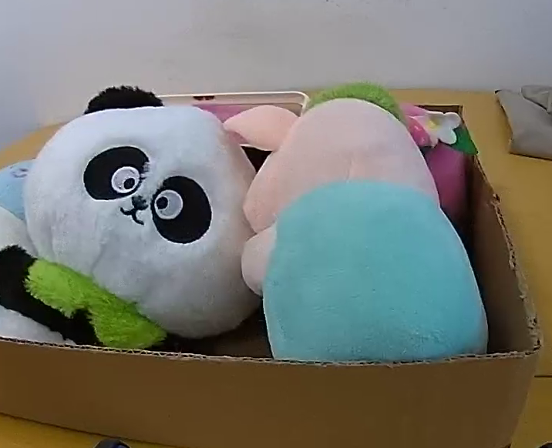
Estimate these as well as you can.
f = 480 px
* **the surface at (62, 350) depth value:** 19.5 cm
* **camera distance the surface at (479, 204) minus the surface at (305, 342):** 10.1 cm
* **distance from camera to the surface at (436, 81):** 89.6 cm
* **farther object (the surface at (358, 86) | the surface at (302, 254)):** the surface at (358, 86)
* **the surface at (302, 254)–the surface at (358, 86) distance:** 12.2 cm
